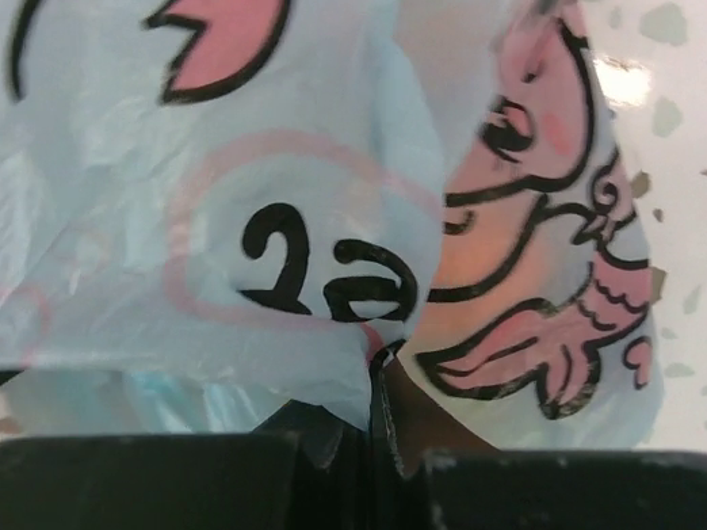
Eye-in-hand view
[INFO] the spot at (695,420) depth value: 10.0 inches
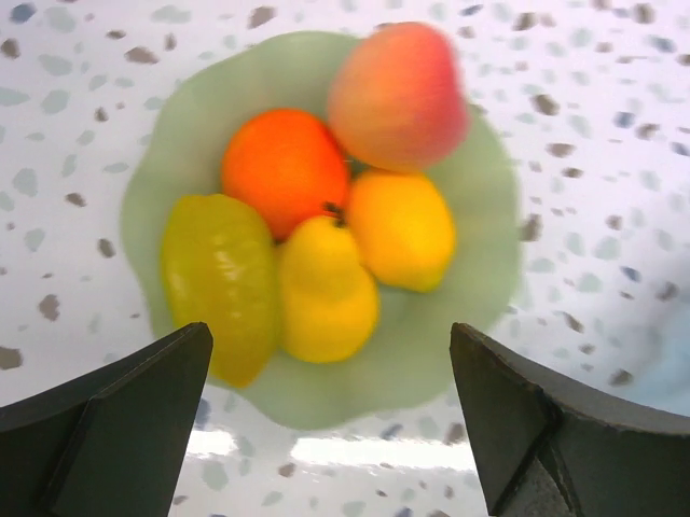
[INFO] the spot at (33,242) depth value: 10.6 inches
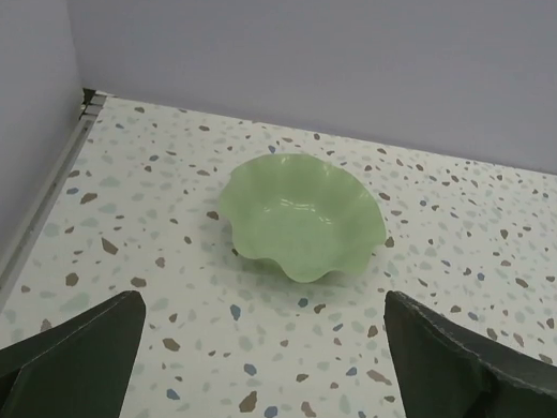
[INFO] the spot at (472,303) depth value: 23.1 inches
